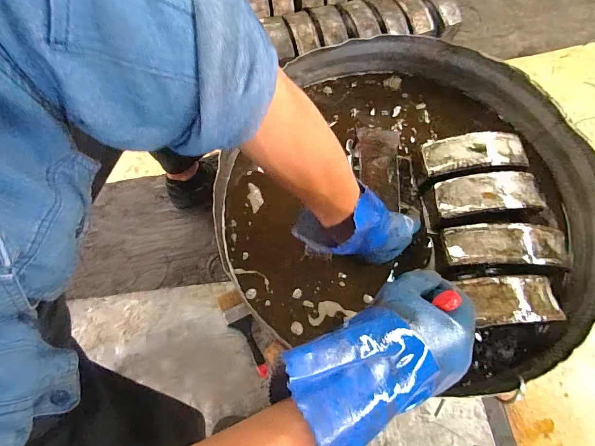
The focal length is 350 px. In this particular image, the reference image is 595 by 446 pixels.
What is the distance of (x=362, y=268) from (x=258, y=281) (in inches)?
6.62

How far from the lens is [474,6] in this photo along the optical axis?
4.290ft

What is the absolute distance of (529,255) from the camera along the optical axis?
1.680 ft

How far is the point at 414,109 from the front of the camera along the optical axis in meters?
0.683

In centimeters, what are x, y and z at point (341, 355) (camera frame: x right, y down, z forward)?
(2.9, 9.3, 24.6)

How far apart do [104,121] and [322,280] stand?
0.418m

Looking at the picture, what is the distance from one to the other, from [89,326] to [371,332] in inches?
31.32

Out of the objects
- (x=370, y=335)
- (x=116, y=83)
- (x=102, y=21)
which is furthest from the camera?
(x=370, y=335)

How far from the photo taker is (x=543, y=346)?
524 millimetres

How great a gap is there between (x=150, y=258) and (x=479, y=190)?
0.746 m

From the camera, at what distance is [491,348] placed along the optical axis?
21.62 inches

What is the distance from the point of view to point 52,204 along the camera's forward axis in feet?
0.810

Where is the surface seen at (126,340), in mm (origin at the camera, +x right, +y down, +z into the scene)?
(-411, 280, 788)

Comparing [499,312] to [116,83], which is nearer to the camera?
[116,83]

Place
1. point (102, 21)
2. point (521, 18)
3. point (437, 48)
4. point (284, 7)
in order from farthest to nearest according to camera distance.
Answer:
point (521, 18) > point (284, 7) > point (437, 48) > point (102, 21)

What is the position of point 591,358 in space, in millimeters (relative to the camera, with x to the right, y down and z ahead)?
(719, 335, 933)

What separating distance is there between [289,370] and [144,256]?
0.760 meters

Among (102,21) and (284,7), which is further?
(284,7)

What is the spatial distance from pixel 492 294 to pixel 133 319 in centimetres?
74.5

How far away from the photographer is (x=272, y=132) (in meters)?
0.283

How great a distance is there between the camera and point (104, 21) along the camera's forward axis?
0.172m

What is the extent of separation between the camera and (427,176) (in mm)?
579

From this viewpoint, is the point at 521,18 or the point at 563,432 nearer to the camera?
the point at 563,432
